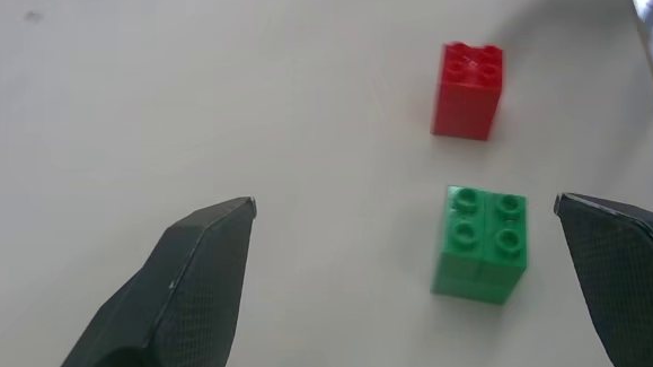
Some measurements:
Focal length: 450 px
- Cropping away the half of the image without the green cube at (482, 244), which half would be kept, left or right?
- right
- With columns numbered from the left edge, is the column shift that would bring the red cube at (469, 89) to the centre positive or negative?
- negative
